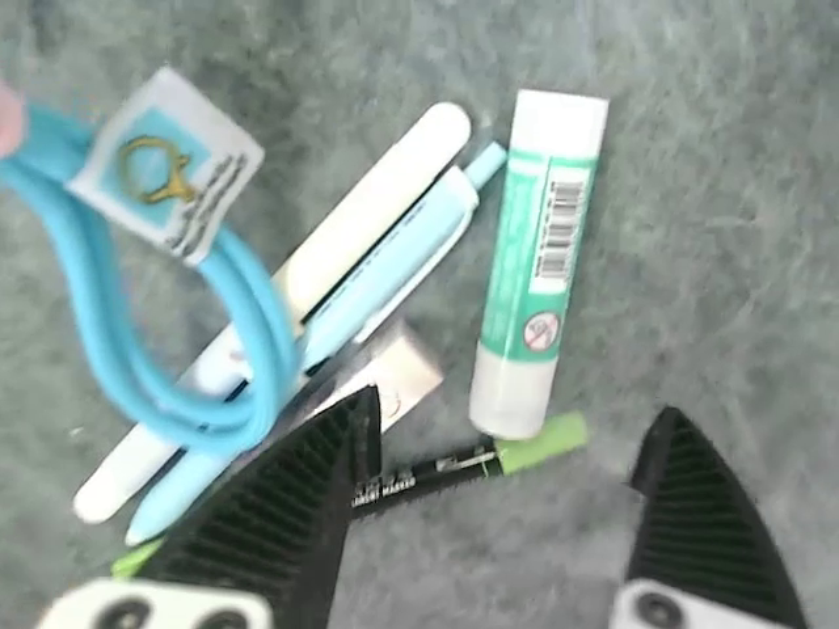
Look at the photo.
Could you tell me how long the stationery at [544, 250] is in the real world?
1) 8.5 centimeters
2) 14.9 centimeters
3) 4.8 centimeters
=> 1) 8.5 centimeters
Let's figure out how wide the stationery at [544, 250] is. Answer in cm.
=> 2.0 centimeters
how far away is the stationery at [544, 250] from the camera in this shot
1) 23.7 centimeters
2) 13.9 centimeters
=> 2) 13.9 centimeters
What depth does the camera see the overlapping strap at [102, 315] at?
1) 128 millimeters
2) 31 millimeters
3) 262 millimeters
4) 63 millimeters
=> 1) 128 millimeters
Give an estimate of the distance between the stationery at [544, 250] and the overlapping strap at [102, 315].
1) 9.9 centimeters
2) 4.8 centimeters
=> 1) 9.9 centimeters
